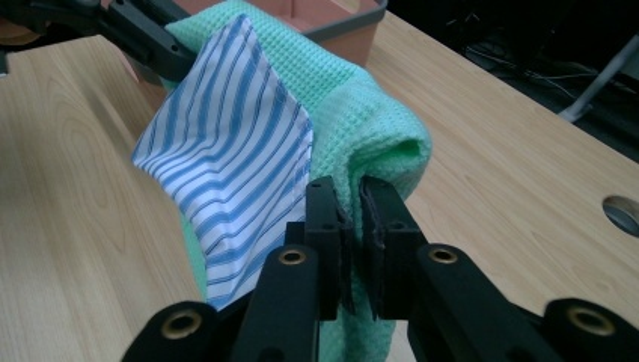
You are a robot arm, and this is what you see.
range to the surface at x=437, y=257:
68 mm
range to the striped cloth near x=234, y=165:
140 mm
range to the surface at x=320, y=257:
73 mm
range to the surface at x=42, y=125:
319 mm
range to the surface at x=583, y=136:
382 mm
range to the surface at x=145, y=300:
228 mm
